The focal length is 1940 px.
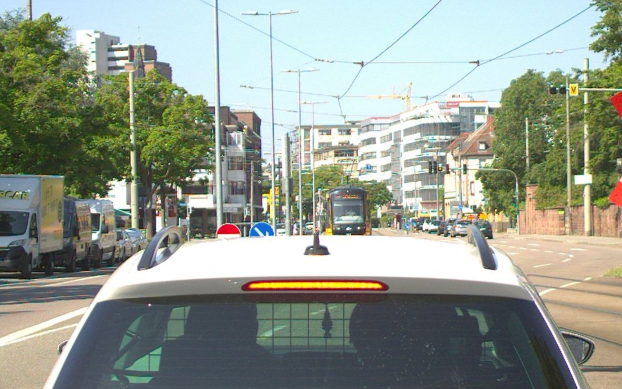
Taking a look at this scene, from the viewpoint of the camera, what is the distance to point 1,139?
214 ft

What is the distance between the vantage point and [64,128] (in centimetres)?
6714

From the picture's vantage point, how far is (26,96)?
66.4 metres

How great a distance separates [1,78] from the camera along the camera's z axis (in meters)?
66.3

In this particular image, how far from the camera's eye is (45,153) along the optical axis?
244 ft

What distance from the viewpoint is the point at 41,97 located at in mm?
64398

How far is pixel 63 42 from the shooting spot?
73.8 m

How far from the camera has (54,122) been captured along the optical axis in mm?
66471

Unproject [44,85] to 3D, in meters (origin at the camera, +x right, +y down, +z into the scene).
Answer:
(-9.11, -3.69, 66.63)

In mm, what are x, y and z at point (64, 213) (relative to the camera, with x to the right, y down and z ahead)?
(-7680, 590, 60677)

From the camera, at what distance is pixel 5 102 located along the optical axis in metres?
65.7
